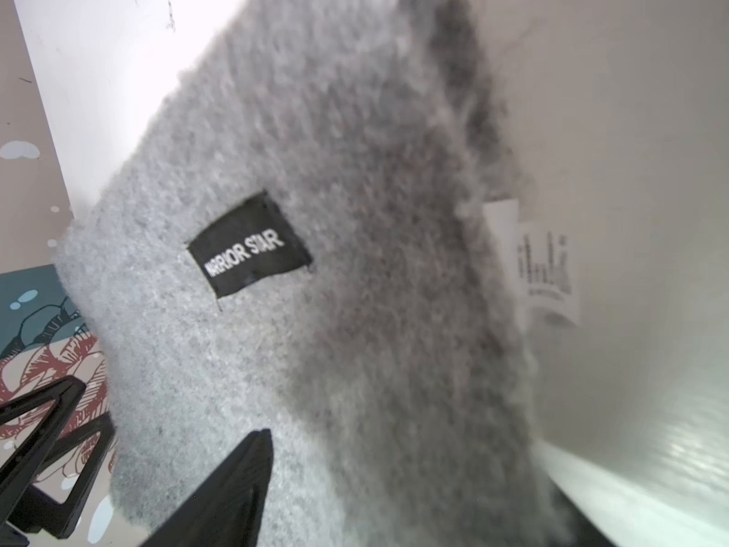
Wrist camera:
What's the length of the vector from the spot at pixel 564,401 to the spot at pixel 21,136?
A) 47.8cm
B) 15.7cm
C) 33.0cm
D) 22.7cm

A

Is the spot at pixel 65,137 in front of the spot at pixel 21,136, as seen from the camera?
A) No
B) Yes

B

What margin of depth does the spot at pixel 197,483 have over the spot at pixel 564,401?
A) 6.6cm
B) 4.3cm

A

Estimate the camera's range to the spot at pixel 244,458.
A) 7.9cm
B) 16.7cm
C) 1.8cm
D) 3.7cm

A

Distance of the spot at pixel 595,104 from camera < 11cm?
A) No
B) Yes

B

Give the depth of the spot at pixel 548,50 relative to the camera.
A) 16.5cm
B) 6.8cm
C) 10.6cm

B

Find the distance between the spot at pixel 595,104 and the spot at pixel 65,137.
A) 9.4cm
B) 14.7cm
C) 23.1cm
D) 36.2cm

D

